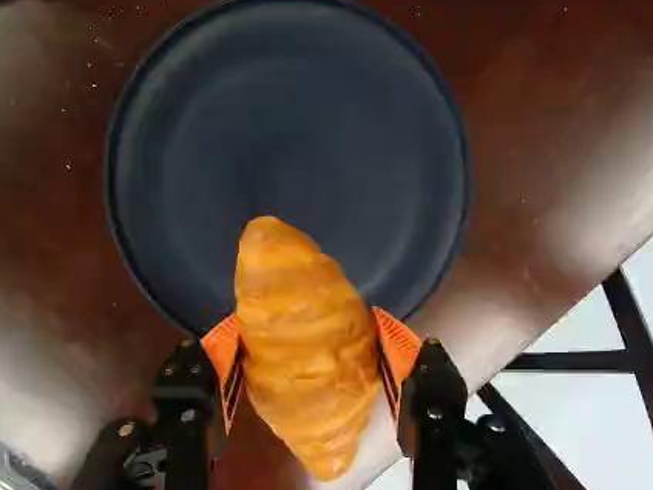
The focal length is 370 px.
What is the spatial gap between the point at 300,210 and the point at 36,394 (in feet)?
0.89

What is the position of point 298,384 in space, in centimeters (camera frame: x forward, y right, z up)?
(15.1, -1.2, -5.9)

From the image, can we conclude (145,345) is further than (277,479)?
No

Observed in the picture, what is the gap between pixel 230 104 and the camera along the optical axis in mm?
259

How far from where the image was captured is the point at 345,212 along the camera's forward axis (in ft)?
0.91

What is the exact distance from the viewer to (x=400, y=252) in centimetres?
28.4

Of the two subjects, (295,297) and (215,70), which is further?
(215,70)

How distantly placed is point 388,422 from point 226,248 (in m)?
0.21

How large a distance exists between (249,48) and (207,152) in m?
0.07

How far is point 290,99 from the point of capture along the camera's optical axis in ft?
0.86

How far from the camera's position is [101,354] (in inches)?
11.32

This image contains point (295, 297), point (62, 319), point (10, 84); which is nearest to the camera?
point (295, 297)

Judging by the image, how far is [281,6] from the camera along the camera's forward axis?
244 mm

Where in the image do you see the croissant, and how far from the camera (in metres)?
(306, 347), 0.150 metres

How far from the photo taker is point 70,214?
268 mm

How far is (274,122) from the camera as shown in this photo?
10.40 inches

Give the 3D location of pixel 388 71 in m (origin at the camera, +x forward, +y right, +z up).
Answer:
(0.259, 0.041, 0.117)

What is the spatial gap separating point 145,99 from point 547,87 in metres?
0.28
